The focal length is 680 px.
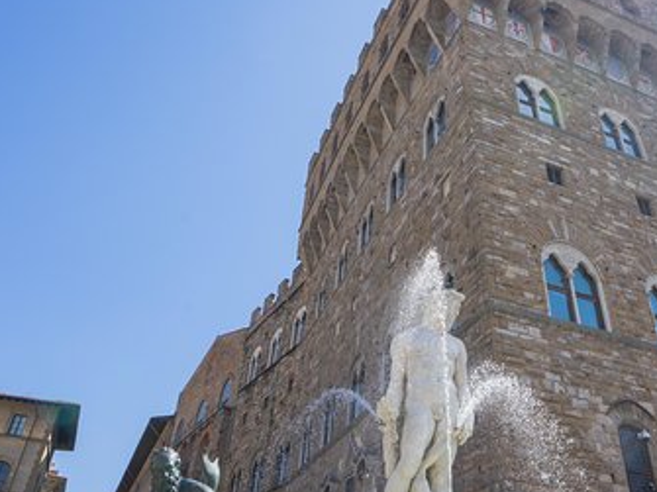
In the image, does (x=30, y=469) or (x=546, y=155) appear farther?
(x=30, y=469)

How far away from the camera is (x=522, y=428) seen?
8535mm

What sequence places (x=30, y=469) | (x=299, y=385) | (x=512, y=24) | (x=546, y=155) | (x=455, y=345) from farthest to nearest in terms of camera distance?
(x=30, y=469) > (x=299, y=385) > (x=512, y=24) > (x=546, y=155) > (x=455, y=345)

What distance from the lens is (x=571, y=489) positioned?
830 cm

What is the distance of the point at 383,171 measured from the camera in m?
16.2

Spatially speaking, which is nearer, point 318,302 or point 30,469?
point 318,302

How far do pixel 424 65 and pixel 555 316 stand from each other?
7.22 m

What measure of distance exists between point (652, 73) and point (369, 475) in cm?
1102

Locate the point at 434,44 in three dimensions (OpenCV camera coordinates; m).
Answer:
(2.34, -4.43, 14.56)

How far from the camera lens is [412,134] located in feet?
48.4

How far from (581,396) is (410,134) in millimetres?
7460

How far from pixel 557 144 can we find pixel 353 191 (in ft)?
23.2

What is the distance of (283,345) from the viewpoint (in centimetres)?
2183

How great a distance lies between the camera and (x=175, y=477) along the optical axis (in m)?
3.92

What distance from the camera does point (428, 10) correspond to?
14.4 m

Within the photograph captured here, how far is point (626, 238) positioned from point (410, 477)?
7.89 meters

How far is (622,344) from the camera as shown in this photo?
10063 mm

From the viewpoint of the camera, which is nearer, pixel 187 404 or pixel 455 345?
pixel 455 345

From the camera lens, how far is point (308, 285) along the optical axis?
69.0 feet

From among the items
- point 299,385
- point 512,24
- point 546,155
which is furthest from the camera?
point 299,385

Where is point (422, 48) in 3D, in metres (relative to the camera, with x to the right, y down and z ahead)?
(2.14, -4.47, 15.00)

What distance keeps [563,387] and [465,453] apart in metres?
1.67

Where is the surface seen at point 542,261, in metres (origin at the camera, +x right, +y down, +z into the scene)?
(3.36, 0.24, 10.42)
